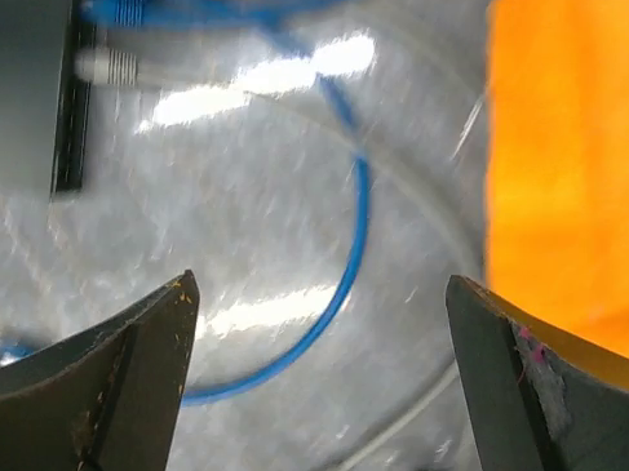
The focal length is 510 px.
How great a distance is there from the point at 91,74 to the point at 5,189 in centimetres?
9.3

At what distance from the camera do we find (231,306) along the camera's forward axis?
0.936 ft

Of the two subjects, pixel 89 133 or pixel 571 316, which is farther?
pixel 89 133

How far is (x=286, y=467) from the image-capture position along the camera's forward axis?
11.65 inches

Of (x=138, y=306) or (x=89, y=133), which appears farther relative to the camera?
(x=89, y=133)

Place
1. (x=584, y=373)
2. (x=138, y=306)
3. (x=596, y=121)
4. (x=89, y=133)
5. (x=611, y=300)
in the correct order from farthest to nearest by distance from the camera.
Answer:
1. (x=89, y=133)
2. (x=611, y=300)
3. (x=596, y=121)
4. (x=138, y=306)
5. (x=584, y=373)

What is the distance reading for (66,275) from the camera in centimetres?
30.0

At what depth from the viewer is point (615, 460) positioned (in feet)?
0.208

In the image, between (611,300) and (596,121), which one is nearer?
(596,121)

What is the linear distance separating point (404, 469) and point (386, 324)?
84mm

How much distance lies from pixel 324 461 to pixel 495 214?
0.555 ft

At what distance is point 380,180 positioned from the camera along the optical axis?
26.0cm

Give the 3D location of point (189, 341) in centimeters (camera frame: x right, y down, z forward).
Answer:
(-3.5, 3.0, 14.4)

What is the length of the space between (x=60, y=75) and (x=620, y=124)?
0.255m

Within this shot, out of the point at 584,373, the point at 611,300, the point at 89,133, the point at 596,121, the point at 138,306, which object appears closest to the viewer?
the point at 584,373

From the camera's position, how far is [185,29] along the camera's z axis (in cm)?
26.5

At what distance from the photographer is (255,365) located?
0.947 ft

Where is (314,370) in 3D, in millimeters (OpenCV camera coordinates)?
(0, 75, 283)

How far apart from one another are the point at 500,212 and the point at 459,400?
10.8 cm

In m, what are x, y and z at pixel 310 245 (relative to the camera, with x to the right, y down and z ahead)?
(-0.002, 0.005, 0.272)

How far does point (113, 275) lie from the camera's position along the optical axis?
0.295 meters

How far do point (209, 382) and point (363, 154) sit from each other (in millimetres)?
157

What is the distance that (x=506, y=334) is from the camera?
0.100m
